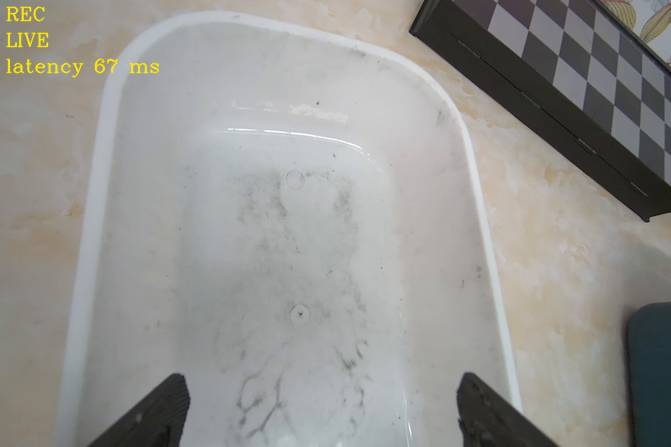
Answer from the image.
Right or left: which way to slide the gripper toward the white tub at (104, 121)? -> left
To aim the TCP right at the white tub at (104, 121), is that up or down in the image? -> up
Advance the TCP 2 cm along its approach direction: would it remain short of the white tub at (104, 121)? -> Yes
